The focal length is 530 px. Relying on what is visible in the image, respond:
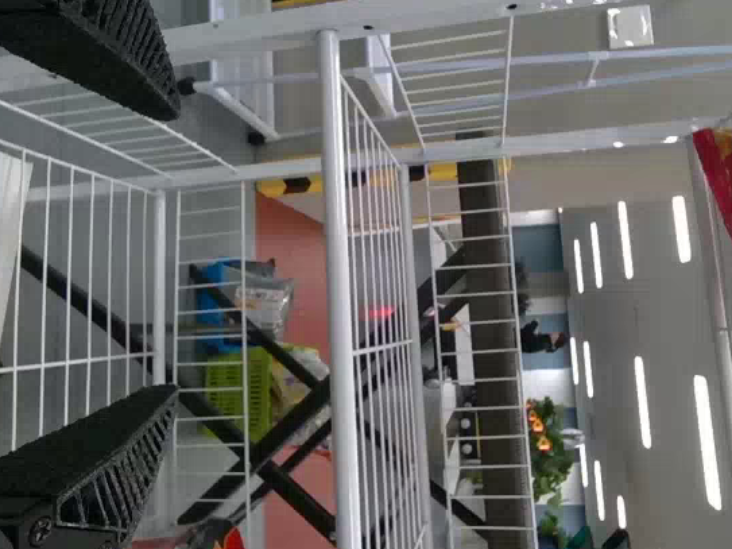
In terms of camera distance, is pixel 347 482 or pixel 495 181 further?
pixel 495 181

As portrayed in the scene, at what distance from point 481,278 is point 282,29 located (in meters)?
0.30

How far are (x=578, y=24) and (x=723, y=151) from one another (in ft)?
4.17

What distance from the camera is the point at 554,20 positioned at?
4.810 ft

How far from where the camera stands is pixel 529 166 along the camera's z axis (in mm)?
1524

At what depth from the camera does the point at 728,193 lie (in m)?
0.38

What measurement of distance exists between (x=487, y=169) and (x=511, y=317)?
14.4cm

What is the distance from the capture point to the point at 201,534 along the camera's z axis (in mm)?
430

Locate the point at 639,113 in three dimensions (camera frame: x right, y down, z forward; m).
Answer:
(0.749, -0.439, 1.392)

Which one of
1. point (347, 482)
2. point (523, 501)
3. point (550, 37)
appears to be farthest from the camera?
point (550, 37)

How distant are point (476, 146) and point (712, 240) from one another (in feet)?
0.74

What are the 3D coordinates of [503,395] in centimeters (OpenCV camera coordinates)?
(12.6, 11.1, 48.4)

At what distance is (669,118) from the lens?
4.500 ft

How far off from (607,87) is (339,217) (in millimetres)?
1423

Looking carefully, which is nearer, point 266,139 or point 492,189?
point 492,189

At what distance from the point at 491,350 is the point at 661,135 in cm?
25.3

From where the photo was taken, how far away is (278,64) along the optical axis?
1.68 metres

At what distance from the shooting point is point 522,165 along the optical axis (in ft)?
4.95

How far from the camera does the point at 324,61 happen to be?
0.907 feet

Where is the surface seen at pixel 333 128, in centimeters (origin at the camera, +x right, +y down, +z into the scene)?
(-1.6, -7.5, 27.1)

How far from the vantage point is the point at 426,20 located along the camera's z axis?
0.881ft

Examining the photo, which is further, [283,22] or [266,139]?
[266,139]

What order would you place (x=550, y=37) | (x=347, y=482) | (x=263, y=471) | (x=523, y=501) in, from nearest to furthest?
(x=347, y=482) < (x=523, y=501) < (x=263, y=471) < (x=550, y=37)
